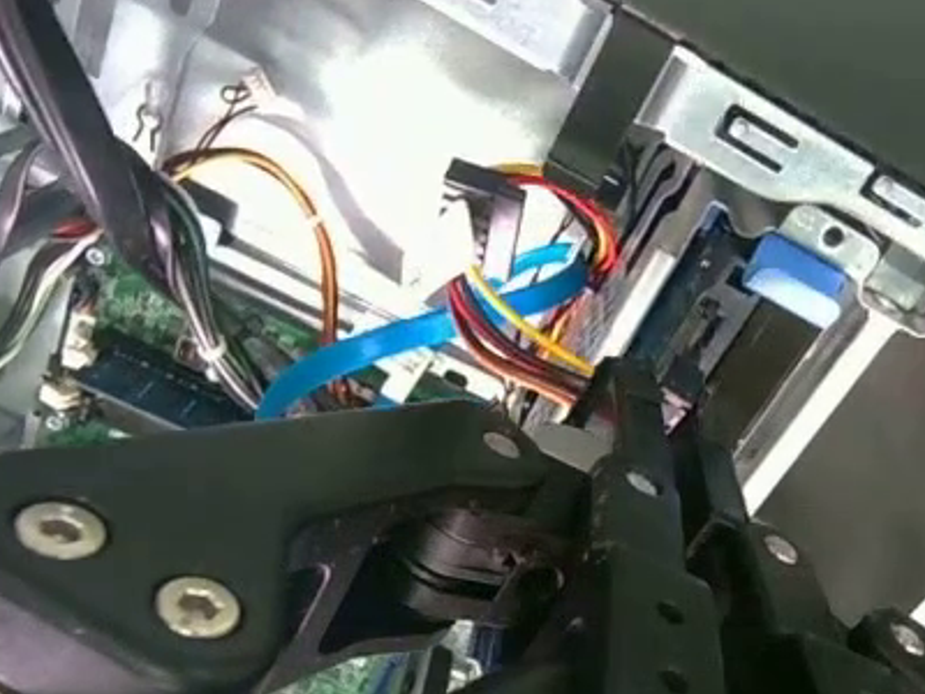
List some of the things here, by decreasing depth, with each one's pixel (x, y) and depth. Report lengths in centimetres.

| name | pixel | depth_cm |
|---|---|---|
| green circuit board | [91, 433] | 34.4 |
| green circuit board | [126, 301] | 31.5 |
| black RAM slot | [135, 387] | 30.8 |
| blue flat cable | [345, 357] | 20.7 |
| blue plastic latch | [782, 271] | 15.0 |

